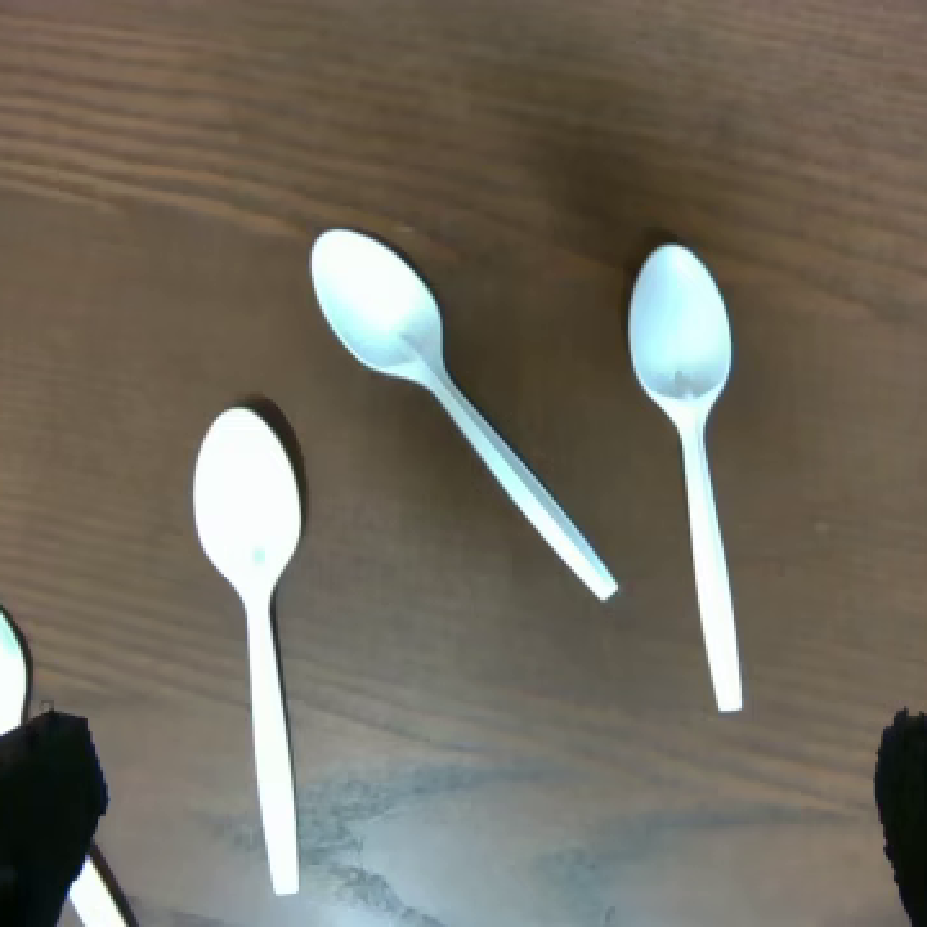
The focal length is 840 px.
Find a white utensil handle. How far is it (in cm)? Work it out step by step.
Position in the image: (526, 490)
Edges: (436, 379), (608, 594)
Size in the image = √((608 − 436)² + (594 − 379)²) = 275 px
True size ≈ 10.1 cm
Distance from the camera = focal length × true size ÷ size in the image = 840 × 10.1 ÷ 275 = 30.9 cm
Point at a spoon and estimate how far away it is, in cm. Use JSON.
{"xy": [377, 299], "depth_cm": 31.3}
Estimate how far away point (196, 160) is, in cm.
33.7
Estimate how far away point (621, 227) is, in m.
0.33
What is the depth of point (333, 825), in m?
0.29
